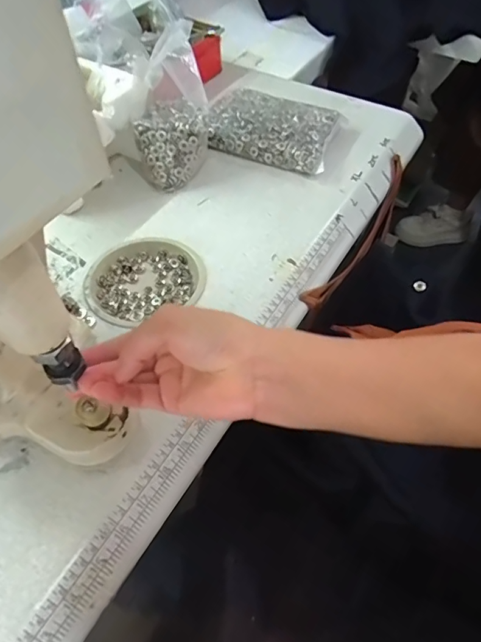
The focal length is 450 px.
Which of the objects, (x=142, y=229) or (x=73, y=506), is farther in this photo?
(x=142, y=229)

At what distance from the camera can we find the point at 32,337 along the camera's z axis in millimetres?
234

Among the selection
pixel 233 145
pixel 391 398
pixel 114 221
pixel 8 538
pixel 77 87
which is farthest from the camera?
pixel 233 145

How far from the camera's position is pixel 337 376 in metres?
0.264

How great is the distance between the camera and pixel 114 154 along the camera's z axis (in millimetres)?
592

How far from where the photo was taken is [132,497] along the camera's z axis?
0.340 meters

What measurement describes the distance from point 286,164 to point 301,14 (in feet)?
1.530

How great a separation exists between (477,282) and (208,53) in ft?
2.469

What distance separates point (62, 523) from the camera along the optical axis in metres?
0.324

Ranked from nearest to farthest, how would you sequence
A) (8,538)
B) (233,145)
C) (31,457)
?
(8,538)
(31,457)
(233,145)

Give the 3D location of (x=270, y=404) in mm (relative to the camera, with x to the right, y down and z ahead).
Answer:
(17, 49, 262)

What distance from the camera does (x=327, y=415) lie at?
276 mm

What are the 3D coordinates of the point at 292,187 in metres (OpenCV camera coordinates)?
(0.063, -0.162, 0.548)

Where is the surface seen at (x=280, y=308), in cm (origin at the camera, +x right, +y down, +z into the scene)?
(4.0, -1.2, 44.8)

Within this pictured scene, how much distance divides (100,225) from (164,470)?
0.968 feet

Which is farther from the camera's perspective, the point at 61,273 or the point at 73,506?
the point at 61,273

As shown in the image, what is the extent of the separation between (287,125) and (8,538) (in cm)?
52.1

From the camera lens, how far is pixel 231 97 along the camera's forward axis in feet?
2.016

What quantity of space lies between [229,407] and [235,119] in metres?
0.448

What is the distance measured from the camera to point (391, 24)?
79.0 centimetres

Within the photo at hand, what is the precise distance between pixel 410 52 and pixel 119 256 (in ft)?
2.247

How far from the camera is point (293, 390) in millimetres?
261

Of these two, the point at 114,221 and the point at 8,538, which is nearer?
the point at 8,538
